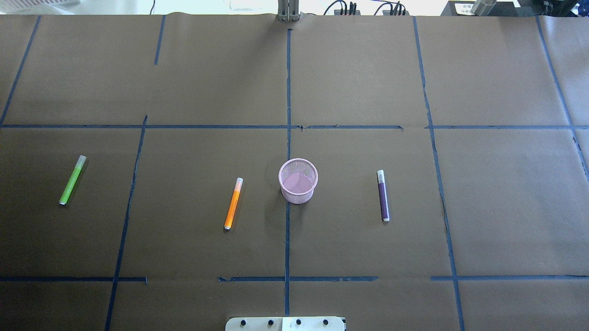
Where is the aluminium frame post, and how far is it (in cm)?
(288, 10), 98.8 cm
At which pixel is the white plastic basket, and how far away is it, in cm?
(18, 4), 112.9 cm
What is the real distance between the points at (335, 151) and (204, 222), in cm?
38.7
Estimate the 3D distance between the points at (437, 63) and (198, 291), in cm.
92.0
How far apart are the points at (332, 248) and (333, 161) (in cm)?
22.6
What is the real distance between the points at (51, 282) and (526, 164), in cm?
122.0
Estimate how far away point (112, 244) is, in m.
0.78
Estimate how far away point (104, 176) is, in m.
0.85
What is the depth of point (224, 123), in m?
0.90
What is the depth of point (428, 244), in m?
0.79
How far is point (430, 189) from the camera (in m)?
0.84
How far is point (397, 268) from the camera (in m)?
0.77
